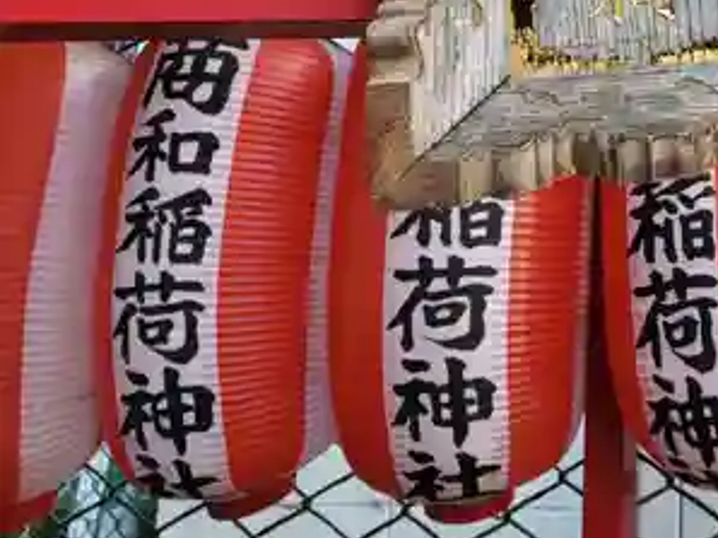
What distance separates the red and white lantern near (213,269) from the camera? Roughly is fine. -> ~2.0 metres
